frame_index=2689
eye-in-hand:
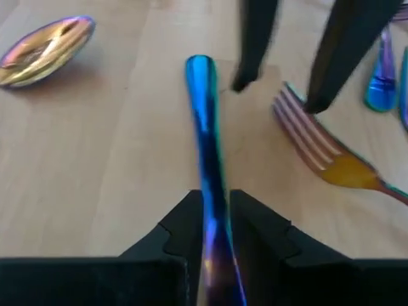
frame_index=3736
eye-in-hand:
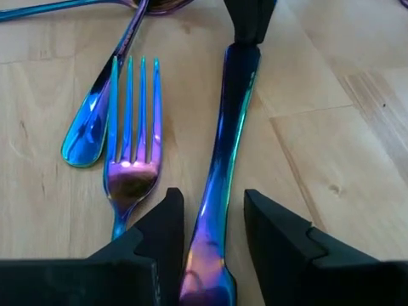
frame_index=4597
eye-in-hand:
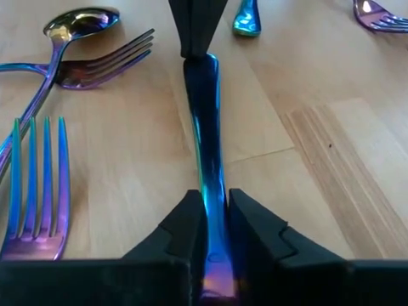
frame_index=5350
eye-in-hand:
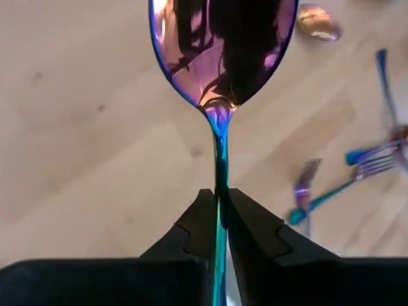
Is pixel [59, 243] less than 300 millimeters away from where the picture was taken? Yes
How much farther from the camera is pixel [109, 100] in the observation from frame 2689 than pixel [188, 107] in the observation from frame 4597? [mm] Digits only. 25
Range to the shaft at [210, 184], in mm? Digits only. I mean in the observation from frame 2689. 125
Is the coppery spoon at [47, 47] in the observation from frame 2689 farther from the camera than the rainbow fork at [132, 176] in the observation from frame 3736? Yes
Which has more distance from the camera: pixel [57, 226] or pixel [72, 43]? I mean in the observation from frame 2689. pixel [72, 43]
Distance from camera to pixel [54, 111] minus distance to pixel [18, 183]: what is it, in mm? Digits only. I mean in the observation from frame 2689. 24
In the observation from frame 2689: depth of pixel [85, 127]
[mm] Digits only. 141
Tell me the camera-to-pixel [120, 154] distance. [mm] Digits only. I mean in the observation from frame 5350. 237
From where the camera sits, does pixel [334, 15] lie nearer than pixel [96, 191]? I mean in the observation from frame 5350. No
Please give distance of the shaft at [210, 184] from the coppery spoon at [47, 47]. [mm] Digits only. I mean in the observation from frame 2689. 116
